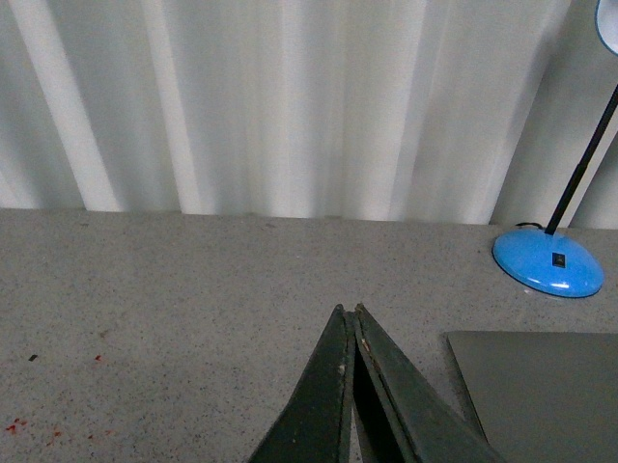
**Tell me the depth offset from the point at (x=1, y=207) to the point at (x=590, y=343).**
approx. -21.2 cm

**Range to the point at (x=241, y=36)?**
approx. 50.0 cm

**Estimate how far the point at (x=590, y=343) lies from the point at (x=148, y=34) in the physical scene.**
approx. 63.5 cm

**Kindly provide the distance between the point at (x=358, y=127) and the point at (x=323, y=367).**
approx. 52.2 cm

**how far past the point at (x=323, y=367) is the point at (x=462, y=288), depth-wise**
approx. 41.6 cm

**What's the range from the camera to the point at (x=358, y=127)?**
approx. 55.8 cm

